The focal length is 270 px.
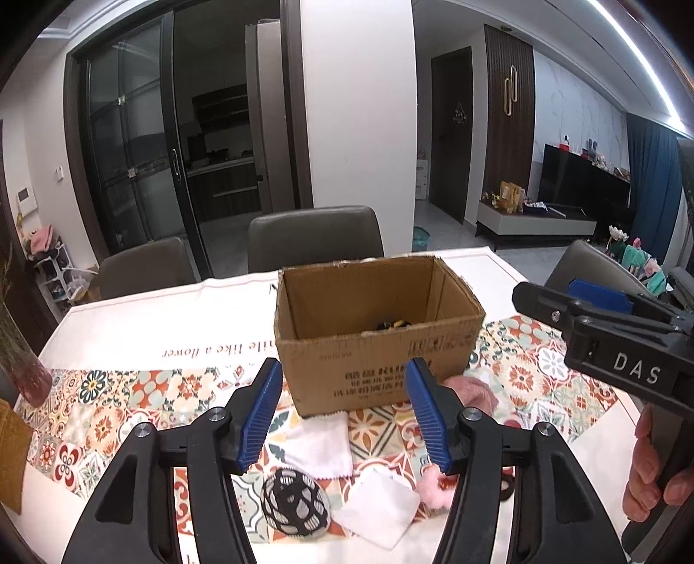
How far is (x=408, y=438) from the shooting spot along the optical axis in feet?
1.005

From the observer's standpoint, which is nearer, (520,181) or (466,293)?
(466,293)

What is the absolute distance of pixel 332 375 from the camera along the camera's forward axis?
286 millimetres

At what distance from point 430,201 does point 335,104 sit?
8.971 ft

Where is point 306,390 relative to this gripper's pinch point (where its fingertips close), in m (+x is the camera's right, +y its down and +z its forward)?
(-0.044, 0.077, 0.167)

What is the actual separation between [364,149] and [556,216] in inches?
93.21

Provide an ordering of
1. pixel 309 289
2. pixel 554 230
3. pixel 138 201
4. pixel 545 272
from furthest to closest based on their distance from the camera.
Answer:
pixel 554 230
pixel 545 272
pixel 138 201
pixel 309 289

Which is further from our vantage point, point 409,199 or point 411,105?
point 409,199

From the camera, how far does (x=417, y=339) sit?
268 mm

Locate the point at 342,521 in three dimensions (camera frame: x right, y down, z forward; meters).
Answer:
(-0.001, 0.255, 0.220)

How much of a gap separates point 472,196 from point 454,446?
298.8 cm

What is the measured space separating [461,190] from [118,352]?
3213 millimetres

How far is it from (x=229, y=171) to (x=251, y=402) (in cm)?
344.1

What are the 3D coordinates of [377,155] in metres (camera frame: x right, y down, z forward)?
(0.176, -0.748, 1.282)

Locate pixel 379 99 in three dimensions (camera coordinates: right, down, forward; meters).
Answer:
(0.181, -1.006, 1.097)

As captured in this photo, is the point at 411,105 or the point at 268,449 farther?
the point at 411,105

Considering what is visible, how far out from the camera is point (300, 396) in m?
0.304

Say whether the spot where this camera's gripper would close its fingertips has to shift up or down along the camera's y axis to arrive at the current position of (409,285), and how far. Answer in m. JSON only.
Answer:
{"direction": "up", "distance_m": 0.049}

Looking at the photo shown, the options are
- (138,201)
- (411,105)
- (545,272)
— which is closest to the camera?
(411,105)

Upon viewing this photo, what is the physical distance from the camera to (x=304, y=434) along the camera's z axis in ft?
1.041

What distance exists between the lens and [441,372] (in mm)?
315

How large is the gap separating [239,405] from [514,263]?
254.2 centimetres

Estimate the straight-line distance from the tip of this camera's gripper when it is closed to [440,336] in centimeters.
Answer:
17.4

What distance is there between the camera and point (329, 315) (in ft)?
1.378

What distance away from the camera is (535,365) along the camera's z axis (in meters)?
0.375

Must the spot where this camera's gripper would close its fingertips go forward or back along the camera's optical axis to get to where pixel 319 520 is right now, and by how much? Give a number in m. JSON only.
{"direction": "forward", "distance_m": 0.071}

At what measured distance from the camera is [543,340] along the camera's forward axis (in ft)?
1.365
